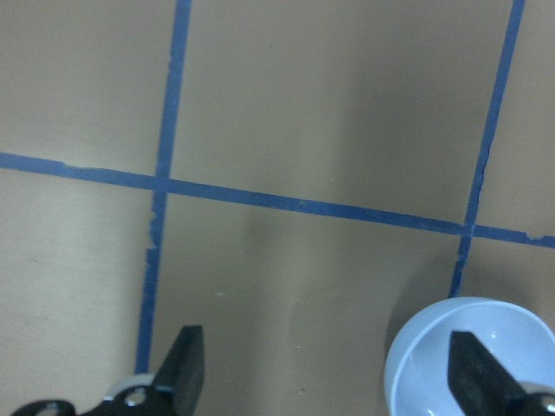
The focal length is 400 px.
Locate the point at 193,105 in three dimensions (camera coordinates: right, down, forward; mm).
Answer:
(-60, -73, 280)

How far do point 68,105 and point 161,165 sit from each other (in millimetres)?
72

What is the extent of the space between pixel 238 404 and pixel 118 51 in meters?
0.276

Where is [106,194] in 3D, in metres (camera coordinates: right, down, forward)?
(-0.121, -0.011, 0.280)

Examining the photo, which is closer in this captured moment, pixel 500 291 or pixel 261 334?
pixel 261 334

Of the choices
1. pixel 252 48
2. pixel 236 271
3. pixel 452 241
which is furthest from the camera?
pixel 452 241

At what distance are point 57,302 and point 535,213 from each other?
0.379 m

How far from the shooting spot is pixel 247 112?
0.938 ft

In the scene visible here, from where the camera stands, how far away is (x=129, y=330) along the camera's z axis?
0.298m

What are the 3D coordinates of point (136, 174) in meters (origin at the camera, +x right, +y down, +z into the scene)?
(-0.100, -0.025, 0.281)

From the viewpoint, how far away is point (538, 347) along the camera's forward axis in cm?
30.1

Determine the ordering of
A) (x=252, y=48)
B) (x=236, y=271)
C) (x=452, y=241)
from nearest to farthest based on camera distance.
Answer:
(x=252, y=48) → (x=236, y=271) → (x=452, y=241)

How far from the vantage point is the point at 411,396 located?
323 millimetres

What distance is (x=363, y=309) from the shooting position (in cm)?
32.3

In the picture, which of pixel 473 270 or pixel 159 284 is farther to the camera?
pixel 473 270

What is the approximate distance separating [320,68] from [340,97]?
0.025 m

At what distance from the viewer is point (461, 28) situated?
299 mm

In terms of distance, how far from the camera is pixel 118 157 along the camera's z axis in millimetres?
278

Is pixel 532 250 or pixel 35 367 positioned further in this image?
pixel 532 250

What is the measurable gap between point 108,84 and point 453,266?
11.58 inches

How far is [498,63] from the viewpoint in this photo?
30.8cm

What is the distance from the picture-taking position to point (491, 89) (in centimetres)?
31.1

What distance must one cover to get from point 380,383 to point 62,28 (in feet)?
1.163
